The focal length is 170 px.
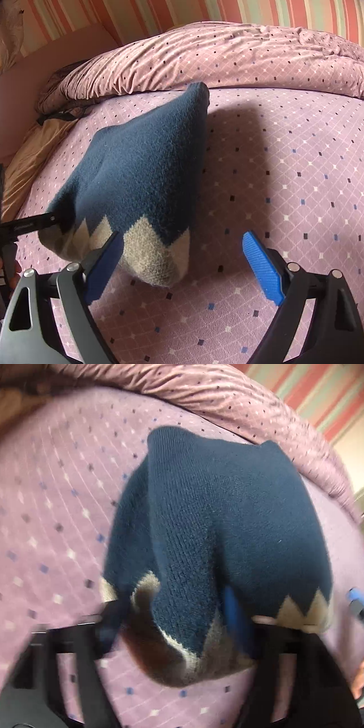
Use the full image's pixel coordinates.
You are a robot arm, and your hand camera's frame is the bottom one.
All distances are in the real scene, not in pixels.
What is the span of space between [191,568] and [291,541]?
0.361ft

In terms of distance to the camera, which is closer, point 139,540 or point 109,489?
point 139,540

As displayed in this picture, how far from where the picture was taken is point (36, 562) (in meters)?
0.125

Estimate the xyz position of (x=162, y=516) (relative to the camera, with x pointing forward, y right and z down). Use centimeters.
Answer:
(13.0, -1.5, -2.3)

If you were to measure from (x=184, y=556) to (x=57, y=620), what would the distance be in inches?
4.91

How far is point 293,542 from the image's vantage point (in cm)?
14.8

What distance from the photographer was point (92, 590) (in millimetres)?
138

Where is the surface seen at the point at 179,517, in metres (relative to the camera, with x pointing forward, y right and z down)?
(0.130, -0.002, -0.022)

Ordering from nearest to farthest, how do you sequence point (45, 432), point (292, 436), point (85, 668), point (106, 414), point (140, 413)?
point (85, 668) < point (45, 432) < point (106, 414) < point (140, 413) < point (292, 436)

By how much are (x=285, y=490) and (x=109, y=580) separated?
0.712 feet

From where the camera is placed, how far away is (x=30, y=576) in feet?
0.384

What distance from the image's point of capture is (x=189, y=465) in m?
0.161

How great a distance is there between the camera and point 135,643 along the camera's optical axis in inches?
4.06

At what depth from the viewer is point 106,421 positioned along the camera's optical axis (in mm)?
240

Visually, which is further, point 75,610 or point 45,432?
point 45,432

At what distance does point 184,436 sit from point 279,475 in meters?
0.135

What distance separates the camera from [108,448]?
21.7 centimetres
